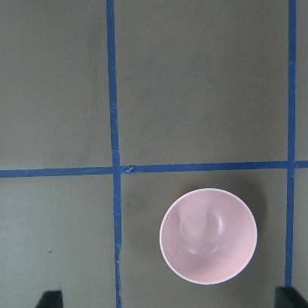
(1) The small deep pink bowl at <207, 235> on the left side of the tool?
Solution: Nope
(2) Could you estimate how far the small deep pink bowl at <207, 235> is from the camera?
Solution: ~18.7 inches
